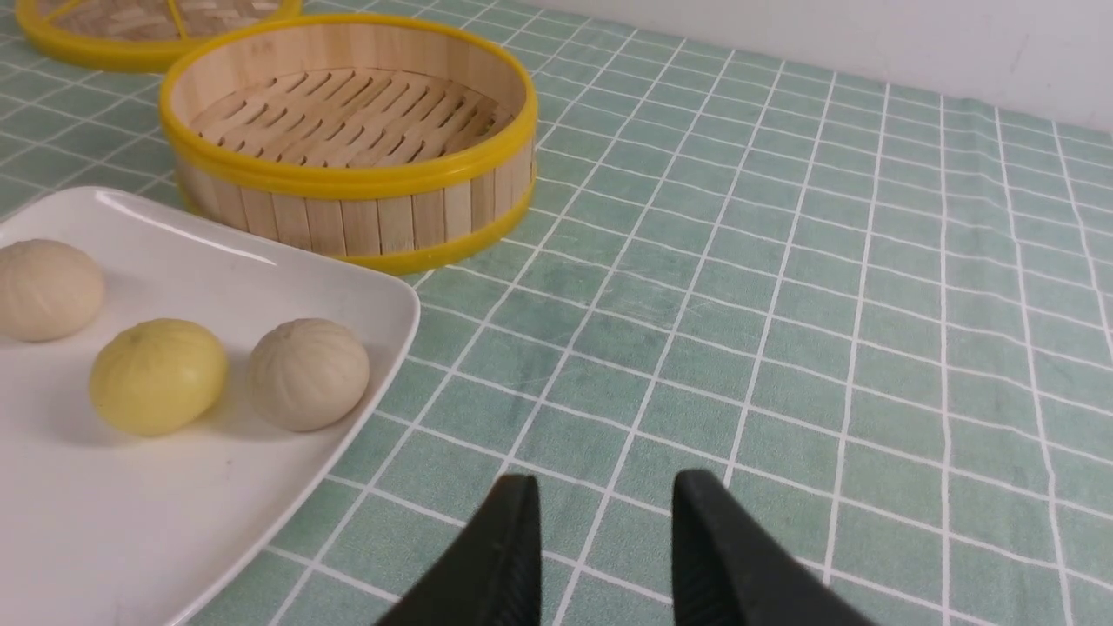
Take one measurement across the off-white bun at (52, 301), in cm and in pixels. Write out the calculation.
Real span ≈ 4.7 cm
Edges: (52, 241), (52, 339)
Span in pixels = 339 - 241 = 98 px
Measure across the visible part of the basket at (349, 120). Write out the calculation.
Real span ≈ 22.4 cm
Edges: (162, 85), (533, 178)
Span in pixels = √((533 - 162)² + (178 - 85)²) = 382 px
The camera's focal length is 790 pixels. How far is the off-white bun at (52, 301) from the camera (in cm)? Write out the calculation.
Depth = focal length · real span / span in pixels = 790 · 4.7 / 98 = 37.9 cm
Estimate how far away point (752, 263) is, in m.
0.488
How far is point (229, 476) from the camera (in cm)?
33.2
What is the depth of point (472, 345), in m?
0.411
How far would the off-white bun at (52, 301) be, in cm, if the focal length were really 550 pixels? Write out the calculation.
Depth = focal length · real span / span in pixels = 550 · 4.7 / 98 = 26.4 cm
